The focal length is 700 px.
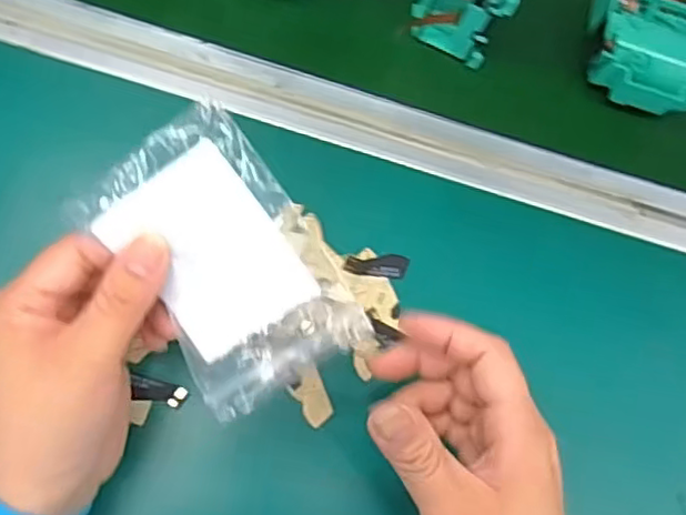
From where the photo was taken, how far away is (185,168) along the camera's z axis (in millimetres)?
286

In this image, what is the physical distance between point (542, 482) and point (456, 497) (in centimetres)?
3.6

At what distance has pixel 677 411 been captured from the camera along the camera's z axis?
0.40m

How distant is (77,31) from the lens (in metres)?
0.41

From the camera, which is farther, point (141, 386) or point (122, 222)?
point (141, 386)

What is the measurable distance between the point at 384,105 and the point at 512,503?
244 mm

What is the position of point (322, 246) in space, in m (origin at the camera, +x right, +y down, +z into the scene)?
(-0.011, -0.006, 0.384)

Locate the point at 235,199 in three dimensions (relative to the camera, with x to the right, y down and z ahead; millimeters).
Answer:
(-45, -24, 293)

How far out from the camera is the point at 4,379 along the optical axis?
27.1 centimetres

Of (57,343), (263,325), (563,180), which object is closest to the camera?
(57,343)

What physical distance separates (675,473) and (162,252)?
0.31 m

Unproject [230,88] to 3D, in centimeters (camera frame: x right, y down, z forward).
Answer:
(-6.5, -9.8, 40.5)

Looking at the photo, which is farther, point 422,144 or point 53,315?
point 422,144

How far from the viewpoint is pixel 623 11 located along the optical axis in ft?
1.38

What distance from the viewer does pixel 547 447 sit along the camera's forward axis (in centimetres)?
28.5

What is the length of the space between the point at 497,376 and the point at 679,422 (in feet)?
0.56

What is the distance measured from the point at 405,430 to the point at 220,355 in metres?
0.09

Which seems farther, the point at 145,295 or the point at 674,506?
the point at 674,506

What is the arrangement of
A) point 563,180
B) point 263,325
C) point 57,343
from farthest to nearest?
point 563,180, point 263,325, point 57,343

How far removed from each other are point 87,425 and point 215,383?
0.06m

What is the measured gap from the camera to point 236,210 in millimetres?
294

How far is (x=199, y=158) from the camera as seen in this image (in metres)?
0.29

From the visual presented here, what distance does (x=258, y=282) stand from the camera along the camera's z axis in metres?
0.30
